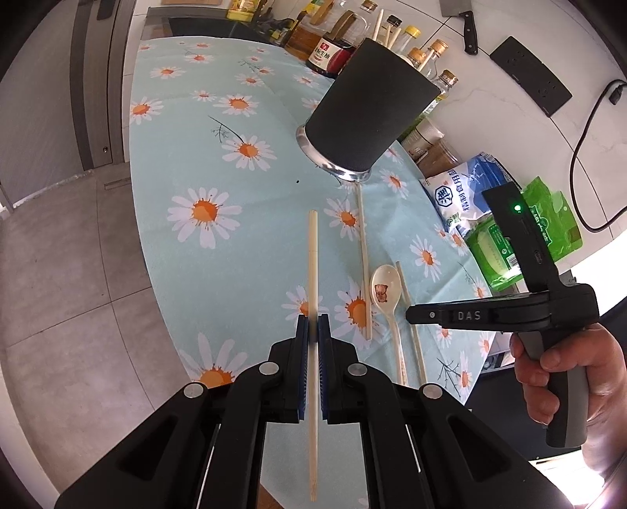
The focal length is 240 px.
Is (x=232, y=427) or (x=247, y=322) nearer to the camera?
(x=232, y=427)

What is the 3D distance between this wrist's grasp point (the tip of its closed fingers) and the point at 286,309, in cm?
5.6

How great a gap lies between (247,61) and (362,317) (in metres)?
0.52

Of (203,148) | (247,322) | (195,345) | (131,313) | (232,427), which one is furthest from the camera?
(131,313)

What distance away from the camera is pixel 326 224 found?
242 millimetres

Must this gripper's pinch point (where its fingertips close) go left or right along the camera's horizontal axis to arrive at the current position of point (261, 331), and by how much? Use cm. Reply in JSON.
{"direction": "left", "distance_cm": 3.8}

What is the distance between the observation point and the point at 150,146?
181mm

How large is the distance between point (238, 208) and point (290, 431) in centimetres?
18.3

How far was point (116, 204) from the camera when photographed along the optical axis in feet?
2.98

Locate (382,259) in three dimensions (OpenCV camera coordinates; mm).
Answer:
(74, -2, 259)

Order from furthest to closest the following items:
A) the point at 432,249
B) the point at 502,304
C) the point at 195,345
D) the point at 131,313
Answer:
1. the point at 131,313
2. the point at 432,249
3. the point at 195,345
4. the point at 502,304

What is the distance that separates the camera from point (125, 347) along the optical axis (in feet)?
2.34

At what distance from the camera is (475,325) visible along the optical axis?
0.426 feet

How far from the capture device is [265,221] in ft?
0.68

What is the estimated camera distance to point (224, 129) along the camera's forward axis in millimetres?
236

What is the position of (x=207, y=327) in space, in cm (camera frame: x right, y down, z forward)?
(-7.3, 4.4, 14.8)

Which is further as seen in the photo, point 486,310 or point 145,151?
point 145,151

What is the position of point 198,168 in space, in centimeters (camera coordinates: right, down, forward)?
(-11.0, -8.8, 19.8)

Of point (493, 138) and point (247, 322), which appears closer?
point (247, 322)

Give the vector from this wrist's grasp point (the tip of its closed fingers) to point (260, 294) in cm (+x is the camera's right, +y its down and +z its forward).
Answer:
(-4.1, -1.1, 4.7)

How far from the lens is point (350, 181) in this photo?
0.30m

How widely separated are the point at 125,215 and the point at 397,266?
1253 millimetres

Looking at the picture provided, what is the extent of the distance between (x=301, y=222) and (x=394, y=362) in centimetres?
16.0

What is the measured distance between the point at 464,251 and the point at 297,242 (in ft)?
1.11

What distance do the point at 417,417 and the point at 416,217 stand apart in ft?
1.07

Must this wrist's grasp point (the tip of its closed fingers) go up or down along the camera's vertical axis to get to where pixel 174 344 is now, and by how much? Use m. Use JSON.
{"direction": "down", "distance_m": 0.019}

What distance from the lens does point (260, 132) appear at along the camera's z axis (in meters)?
0.26
